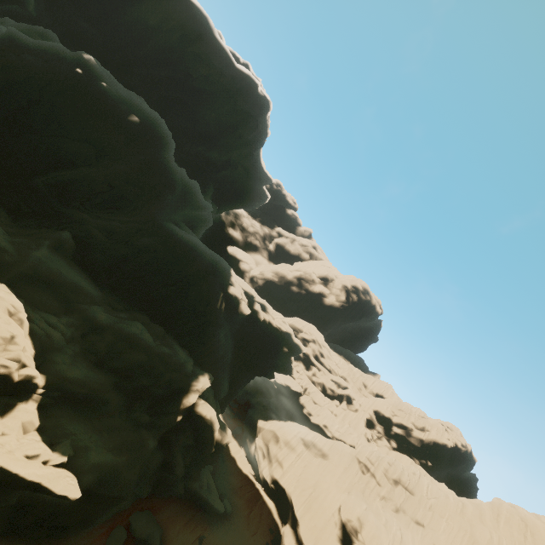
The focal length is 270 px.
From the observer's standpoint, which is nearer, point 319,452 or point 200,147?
point 319,452

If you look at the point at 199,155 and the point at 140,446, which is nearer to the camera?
the point at 140,446

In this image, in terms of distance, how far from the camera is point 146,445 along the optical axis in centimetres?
1756

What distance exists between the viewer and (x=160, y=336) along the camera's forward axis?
80.7ft

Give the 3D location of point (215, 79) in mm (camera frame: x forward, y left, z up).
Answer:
(38562, 8014, 27295)

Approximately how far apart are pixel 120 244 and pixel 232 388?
21.6m

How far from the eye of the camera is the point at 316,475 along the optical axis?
118 feet

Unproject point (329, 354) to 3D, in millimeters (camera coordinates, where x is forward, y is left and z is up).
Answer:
(66938, -14120, -20186)

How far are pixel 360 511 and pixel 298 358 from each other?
33.4 metres

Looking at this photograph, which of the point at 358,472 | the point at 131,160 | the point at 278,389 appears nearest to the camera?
the point at 131,160

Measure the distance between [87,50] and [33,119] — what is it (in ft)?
69.2

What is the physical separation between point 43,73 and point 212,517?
133 ft

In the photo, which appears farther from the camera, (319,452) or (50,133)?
(319,452)

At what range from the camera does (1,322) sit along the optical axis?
1162 centimetres

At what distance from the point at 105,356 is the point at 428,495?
43.4 metres

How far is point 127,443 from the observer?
16672 mm

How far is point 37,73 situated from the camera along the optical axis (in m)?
18.3

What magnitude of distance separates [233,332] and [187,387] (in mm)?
12985

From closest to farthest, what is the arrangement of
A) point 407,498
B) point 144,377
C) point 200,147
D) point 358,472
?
point 144,377 → point 407,498 → point 358,472 → point 200,147

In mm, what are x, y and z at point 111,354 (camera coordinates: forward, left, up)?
(18656, 10990, -5626)

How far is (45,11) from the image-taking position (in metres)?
31.1

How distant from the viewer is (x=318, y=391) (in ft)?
177

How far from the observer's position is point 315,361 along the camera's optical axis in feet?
198
